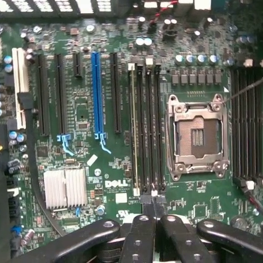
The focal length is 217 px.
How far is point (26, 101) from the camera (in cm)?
22.4
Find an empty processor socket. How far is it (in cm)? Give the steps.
Pixel: (197, 133)
Endpoints: (195, 102), (198, 172)
Apparent span = √((198 - 195)² + (172 - 102)²) = 70 px
Actual span ≈ 8.3 cm
Distance = focal length × actual span / apparent span = 217 × 8.3 / 70 = 25.7 cm
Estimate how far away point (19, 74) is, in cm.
22.8
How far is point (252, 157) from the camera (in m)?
0.266
